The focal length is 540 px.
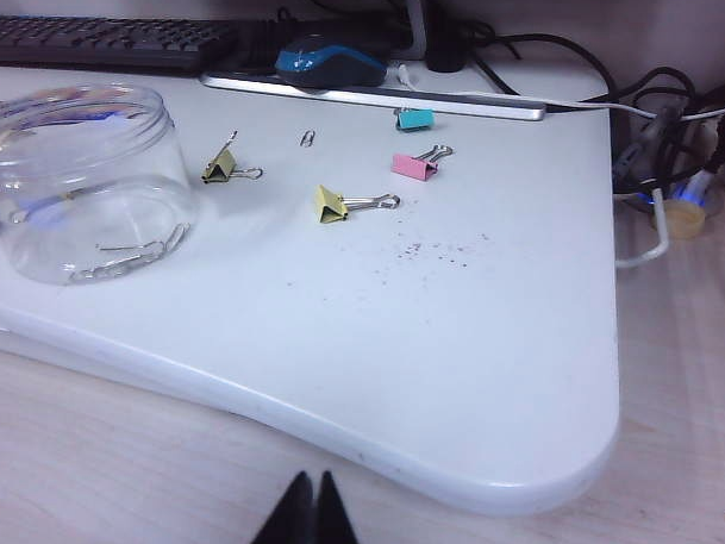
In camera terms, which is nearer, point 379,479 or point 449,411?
point 449,411

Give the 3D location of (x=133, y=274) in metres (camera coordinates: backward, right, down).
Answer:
(-0.275, -0.115, 0.001)

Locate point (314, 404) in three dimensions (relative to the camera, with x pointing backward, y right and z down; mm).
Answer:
(-205, -18, 50)

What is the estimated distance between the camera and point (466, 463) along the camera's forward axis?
7.19 inches

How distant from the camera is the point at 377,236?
0.293 m

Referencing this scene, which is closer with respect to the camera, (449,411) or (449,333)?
(449,411)

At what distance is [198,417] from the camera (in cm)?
27.4

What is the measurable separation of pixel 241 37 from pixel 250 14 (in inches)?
3.63

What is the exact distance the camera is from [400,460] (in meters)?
0.186

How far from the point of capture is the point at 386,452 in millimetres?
189

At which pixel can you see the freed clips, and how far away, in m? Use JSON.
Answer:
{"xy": [331, 207], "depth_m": 0.306}

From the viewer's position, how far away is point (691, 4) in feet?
1.502

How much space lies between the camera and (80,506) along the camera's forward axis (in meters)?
0.239

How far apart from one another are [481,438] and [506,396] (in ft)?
0.072

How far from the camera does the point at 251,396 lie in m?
0.210

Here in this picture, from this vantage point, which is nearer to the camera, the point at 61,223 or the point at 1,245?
the point at 61,223

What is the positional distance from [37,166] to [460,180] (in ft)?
0.744

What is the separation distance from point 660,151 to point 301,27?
0.338 metres
